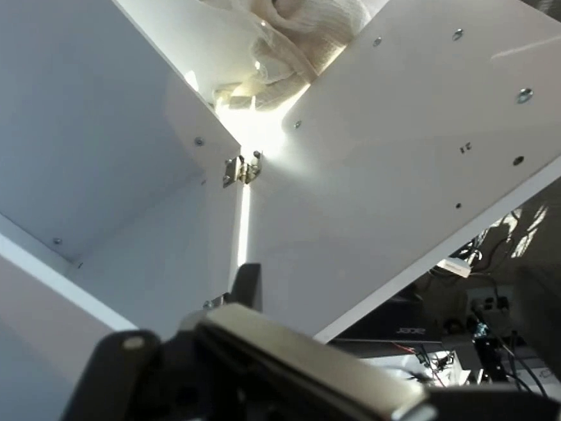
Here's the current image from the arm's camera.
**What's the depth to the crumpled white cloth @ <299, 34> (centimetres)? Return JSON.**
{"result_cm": 44.8}

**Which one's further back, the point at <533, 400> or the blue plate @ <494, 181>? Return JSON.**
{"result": null}

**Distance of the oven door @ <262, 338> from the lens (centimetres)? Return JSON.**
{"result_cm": null}

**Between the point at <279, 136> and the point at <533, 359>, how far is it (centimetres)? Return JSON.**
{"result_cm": 172.7}

